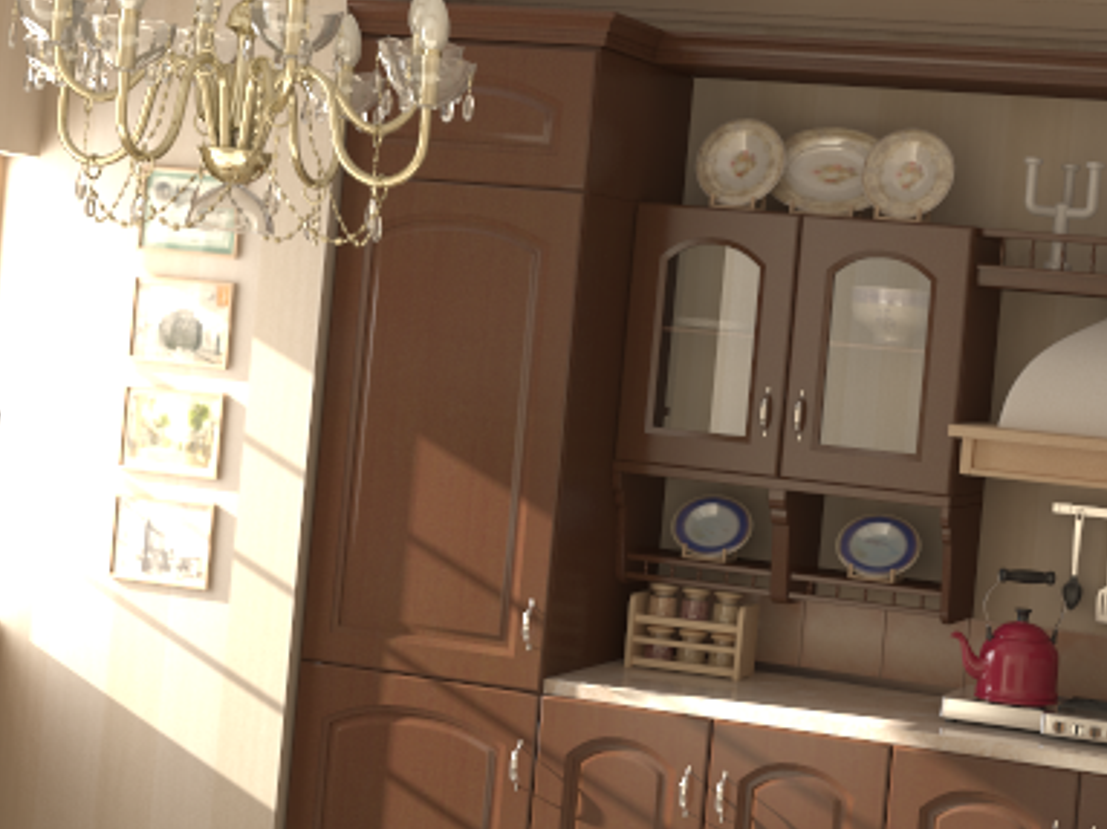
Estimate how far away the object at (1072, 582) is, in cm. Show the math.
Endpoints: (1077, 507), (1071, 608)
True size ≈ 23.0 cm
Size in the image = sqrt((1077 - 1071)^2 + (608 - 507)^2) = 101 px
Focal length ≈ 2560 px
Depth = focal length * true size / size in the image = 2560 * 23.0 / 101 = 583.0 cm
